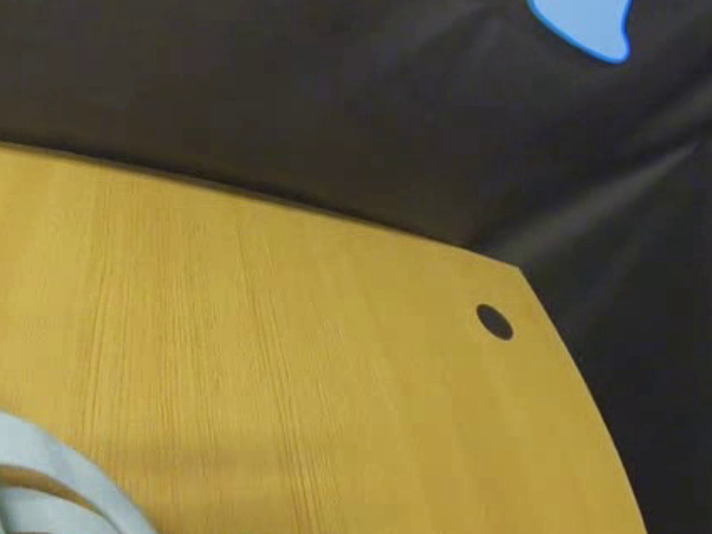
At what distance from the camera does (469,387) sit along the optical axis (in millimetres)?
499

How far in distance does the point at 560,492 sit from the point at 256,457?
0.312 m

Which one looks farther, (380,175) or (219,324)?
(380,175)

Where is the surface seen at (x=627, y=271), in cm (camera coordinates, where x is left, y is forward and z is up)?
(-44.5, 79.3, 0.9)

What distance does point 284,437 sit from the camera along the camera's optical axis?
348 millimetres

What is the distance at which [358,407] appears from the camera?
406 mm

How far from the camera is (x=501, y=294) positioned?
68.2 cm

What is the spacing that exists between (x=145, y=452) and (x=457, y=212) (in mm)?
484

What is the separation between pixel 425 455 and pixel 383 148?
34.3 centimetres

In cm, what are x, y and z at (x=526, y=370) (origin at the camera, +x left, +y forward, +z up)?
(-19.7, 57.6, -12.1)

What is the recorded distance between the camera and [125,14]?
0.387m

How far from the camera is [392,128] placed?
0.543 metres

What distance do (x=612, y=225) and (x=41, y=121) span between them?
29.23 inches

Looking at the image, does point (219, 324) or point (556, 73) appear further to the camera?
point (556, 73)

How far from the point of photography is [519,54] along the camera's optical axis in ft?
1.712

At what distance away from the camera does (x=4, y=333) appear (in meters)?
0.296

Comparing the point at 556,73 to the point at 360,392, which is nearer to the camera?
the point at 360,392

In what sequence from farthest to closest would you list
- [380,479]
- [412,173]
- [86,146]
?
[412,173]
[86,146]
[380,479]

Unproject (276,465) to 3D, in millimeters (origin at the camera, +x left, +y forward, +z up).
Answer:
(47, 326, -147)

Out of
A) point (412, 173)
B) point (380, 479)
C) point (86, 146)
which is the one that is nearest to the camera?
point (380, 479)

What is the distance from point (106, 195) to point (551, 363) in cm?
53.7

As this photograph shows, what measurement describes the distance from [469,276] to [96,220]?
44.7 centimetres

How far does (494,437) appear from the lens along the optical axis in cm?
46.1
